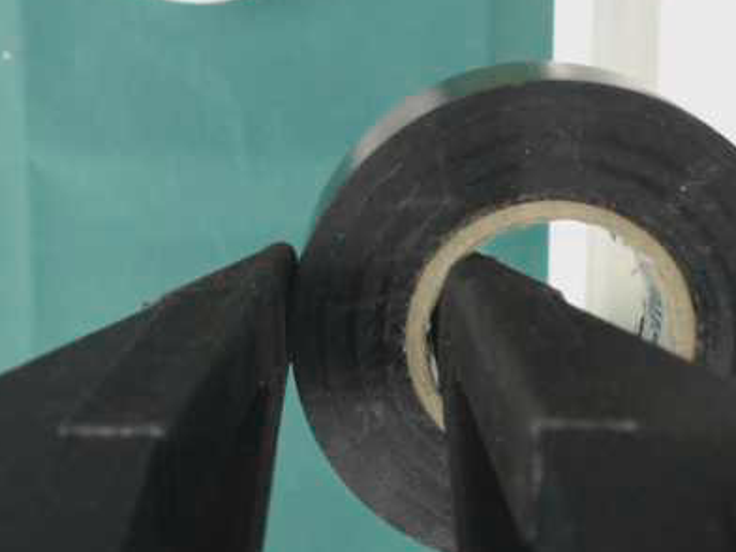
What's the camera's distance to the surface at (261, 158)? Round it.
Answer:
approx. 38cm
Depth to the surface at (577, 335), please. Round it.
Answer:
approx. 11cm
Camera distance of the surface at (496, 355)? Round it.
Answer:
approx. 11cm
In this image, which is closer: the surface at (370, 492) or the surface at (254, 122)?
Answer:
the surface at (370, 492)
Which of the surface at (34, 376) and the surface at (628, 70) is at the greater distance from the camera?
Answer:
the surface at (628, 70)
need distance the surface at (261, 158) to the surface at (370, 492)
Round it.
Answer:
approx. 23cm
